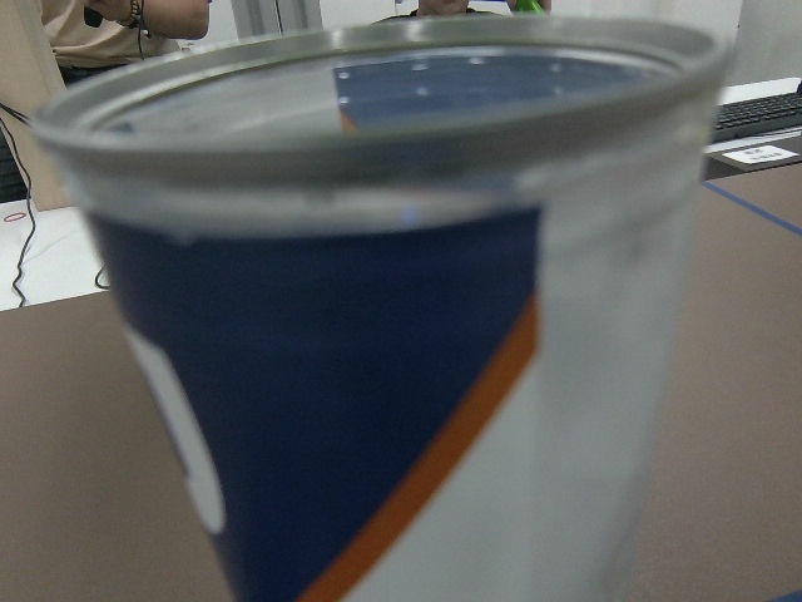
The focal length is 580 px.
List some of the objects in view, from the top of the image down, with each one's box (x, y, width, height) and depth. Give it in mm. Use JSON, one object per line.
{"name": "black keyboard", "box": [712, 90, 90, 52], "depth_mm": 1063}
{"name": "white paper label", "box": [723, 145, 75, 19], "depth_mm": 752}

